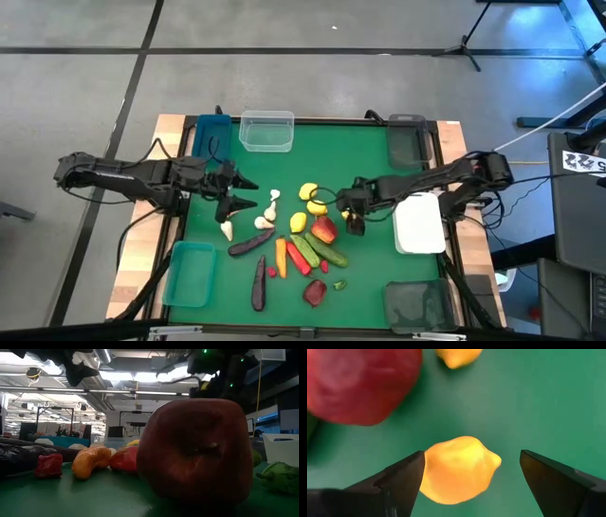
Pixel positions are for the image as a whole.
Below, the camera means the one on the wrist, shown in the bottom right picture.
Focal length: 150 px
Work out where to send the fingers, relative to themselves, to reach the lone lemon near (457, 469). Use cm.
=> left 0.9 cm, down 1.4 cm and forward 0.7 cm
